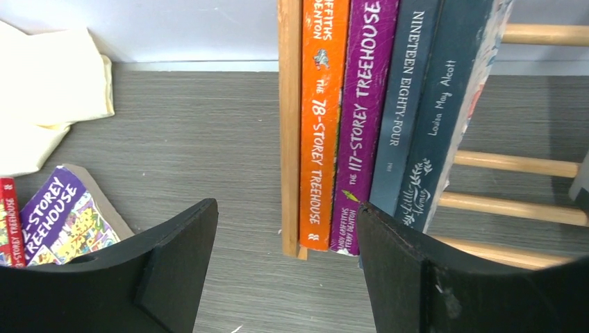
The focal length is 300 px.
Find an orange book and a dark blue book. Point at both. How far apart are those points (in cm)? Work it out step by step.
Orange book: at (326, 13), depth ≈ 14.5 cm
Dark blue book: at (473, 20), depth ≈ 13.7 cm
Difference in the image plane ≈ 6.8 cm
Depth difference = 14.5 − 13.7 = 0.8 cm
Total distance = √(difference in the image plane² + depth difference²) = √(6.8² + 0.8²) = 6.8 cm
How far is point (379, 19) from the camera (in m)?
0.14
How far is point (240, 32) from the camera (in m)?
0.38
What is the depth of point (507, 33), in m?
0.24
